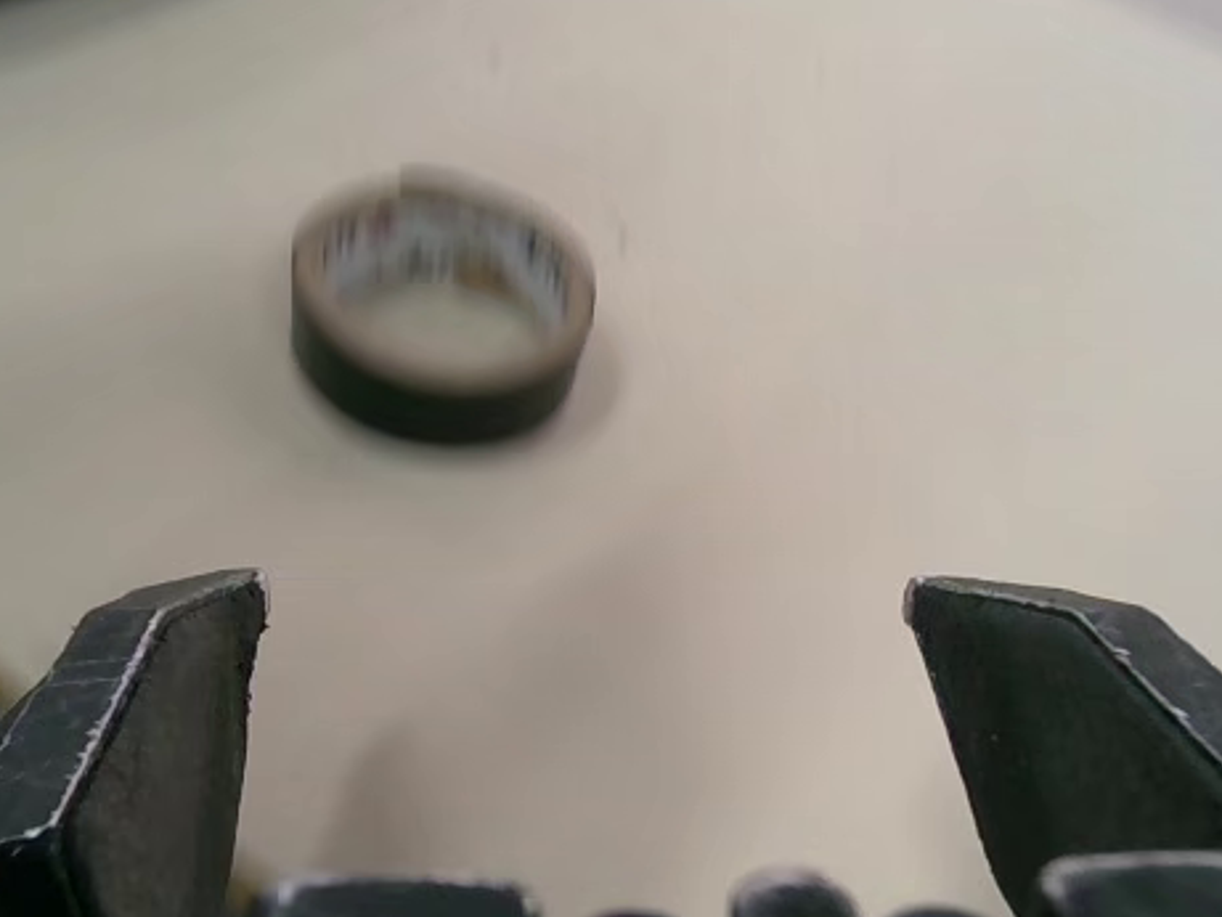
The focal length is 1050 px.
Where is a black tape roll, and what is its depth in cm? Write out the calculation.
Position in the image: (422, 229)
Edge pixels: (292, 264), (578, 354)
Size in the image = sqrt((578 - 292)^2 + (354 - 264)^2) = 300 px
Actual size ≈ 5.0 cm
Depth = focal length * actual size / size in the image = 1050 * 5.0 / 300 = 17.5 cm
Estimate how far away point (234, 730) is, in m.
0.094
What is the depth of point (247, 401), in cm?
17.5
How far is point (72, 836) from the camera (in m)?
0.058
